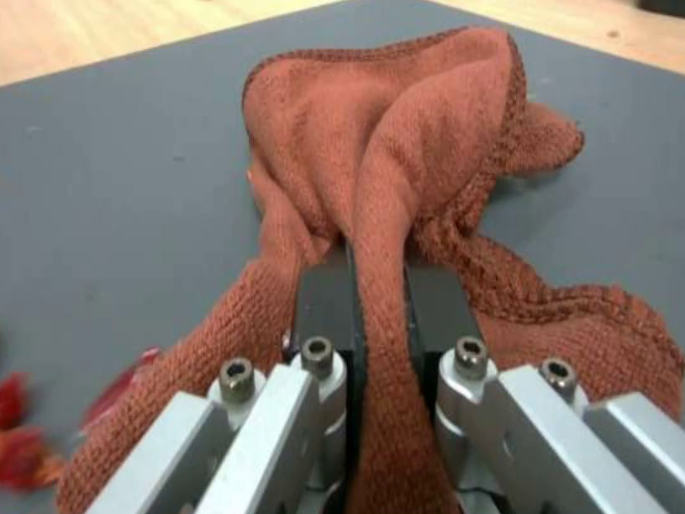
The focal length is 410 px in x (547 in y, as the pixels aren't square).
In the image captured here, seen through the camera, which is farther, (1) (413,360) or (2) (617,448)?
(1) (413,360)

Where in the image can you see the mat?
(98, 168)

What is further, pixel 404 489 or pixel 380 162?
pixel 380 162

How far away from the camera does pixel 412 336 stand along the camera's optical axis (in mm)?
97

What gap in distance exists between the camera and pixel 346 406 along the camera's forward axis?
0.305 ft

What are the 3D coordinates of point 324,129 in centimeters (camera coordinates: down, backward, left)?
(-3.5, -15.0, 0.7)

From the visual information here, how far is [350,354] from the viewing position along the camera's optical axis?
0.09 metres

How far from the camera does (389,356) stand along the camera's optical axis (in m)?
0.10

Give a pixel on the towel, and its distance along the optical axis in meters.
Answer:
[401,144], 0.131 meters

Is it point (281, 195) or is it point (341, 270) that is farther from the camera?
point (281, 195)

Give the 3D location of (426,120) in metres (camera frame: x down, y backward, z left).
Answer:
(-0.035, -0.138, -0.028)

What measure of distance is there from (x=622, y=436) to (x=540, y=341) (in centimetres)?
5.7

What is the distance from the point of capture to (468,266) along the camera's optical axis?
0.15m

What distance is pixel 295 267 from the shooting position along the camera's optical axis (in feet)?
0.44

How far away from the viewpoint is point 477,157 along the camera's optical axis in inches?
5.96

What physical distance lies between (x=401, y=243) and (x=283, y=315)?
1.53 inches

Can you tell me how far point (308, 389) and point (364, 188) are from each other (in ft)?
0.21

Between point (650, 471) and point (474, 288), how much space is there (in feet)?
0.27

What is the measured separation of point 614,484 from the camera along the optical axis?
5.8 cm
